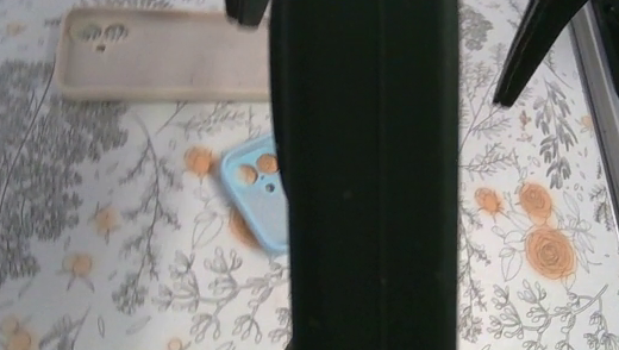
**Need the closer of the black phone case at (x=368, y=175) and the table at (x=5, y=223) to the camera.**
black phone case

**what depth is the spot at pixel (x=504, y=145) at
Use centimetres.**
39.1

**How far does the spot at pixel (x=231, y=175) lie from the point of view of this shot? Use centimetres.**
34.0

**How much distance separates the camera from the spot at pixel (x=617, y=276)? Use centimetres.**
35.3

